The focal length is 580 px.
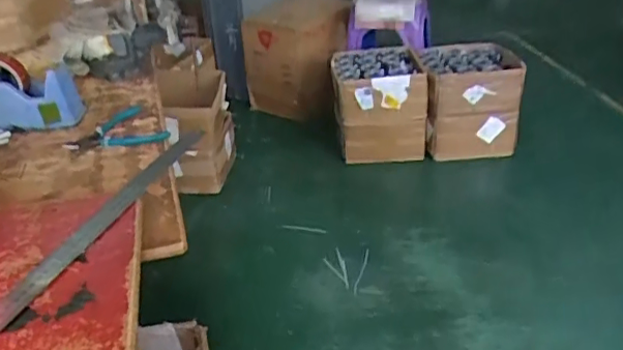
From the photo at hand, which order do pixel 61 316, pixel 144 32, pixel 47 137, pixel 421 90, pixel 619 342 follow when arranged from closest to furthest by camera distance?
1. pixel 61 316
2. pixel 47 137
3. pixel 144 32
4. pixel 619 342
5. pixel 421 90

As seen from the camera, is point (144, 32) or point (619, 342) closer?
point (144, 32)

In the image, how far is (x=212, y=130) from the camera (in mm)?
2152

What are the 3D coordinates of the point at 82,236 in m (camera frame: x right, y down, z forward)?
(-0.243, 0.065, 0.620)

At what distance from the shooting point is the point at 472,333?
1.498m

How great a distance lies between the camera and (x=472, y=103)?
207.5 cm

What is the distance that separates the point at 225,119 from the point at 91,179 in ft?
5.149

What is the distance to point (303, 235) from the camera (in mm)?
1918

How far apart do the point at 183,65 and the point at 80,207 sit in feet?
6.593

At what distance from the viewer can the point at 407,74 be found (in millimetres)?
2147

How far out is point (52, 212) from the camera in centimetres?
65.7

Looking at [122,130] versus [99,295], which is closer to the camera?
[99,295]

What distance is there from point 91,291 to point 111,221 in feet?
0.404

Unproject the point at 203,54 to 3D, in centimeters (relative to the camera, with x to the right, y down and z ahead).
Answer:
(-46.6, -52.0, 252.1)

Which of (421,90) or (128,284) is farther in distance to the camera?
(421,90)

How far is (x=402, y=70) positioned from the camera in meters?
2.158

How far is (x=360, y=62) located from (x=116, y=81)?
1283mm

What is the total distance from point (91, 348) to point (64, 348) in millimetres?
23

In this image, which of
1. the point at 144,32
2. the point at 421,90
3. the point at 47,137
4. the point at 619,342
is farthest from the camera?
the point at 421,90

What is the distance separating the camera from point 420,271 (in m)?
1.775

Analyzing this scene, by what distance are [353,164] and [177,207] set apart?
160.6 cm

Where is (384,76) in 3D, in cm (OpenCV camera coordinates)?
(27.1, -36.7, 217.4)

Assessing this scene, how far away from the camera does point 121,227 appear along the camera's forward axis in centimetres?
62.5
